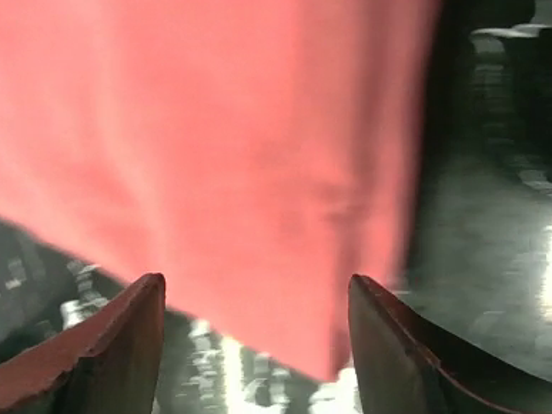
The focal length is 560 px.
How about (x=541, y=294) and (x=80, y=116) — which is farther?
(x=80, y=116)

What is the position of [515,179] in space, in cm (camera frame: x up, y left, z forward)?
(0.8, -7.3, 17.1)

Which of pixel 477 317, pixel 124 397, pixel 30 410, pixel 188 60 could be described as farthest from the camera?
pixel 477 317

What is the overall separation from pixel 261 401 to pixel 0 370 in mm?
203

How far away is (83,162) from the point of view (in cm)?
21.4

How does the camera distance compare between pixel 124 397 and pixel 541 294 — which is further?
pixel 541 294

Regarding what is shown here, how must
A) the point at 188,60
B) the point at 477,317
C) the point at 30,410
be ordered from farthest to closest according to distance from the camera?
the point at 477,317 > the point at 188,60 > the point at 30,410

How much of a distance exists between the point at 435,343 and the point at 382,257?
87mm

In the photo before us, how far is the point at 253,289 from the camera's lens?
200mm

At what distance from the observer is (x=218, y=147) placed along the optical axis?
7.13 inches

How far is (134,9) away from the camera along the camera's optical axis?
0.174 meters

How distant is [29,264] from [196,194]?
0.638 ft

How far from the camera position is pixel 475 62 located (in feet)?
0.540

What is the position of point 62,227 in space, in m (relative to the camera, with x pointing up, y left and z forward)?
(-0.009, 0.091, 0.236)

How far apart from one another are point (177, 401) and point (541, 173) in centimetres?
23.0

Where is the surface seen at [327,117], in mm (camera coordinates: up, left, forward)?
(26, -15, 164)

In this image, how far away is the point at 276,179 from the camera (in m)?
0.177

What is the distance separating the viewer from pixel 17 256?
34.1cm

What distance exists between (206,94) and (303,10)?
42 mm

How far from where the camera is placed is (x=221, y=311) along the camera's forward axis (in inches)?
8.34

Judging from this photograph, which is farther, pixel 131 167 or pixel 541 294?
pixel 131 167

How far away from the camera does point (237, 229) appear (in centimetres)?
19.1
